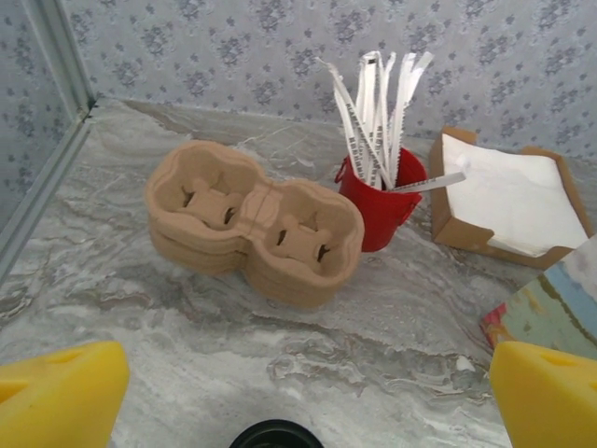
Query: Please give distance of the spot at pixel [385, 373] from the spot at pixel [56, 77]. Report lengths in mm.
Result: roughly 645 mm
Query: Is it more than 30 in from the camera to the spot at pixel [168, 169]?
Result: No.
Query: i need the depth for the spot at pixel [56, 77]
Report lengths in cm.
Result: Roughly 57.1 cm from the viewpoint.
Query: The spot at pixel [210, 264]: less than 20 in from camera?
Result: Yes.
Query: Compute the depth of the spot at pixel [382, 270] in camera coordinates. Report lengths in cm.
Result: That's 48.4 cm.
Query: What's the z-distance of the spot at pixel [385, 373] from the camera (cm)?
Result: Roughly 40.1 cm.
